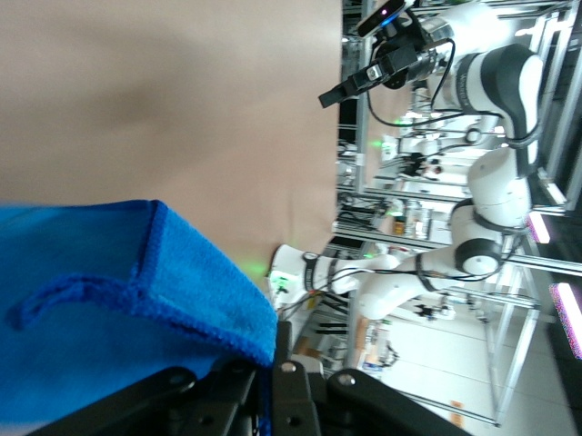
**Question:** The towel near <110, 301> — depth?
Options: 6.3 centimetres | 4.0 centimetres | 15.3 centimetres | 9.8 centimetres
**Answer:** 15.3 centimetres

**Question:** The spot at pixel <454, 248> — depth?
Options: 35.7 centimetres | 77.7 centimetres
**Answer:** 77.7 centimetres

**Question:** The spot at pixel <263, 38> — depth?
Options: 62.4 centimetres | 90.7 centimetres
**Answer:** 90.7 centimetres

